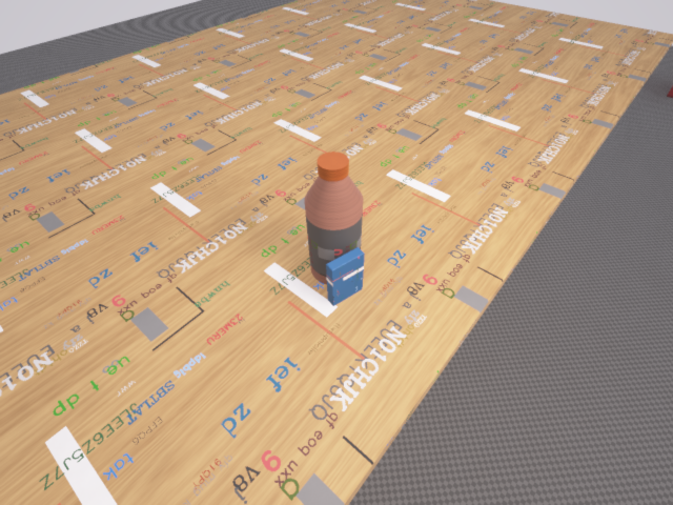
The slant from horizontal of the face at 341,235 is 90°.
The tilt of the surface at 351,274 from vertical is 0°.
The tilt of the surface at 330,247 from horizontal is 90°.
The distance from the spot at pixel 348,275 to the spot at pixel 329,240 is 0.04 m.
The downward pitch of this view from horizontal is 47°.
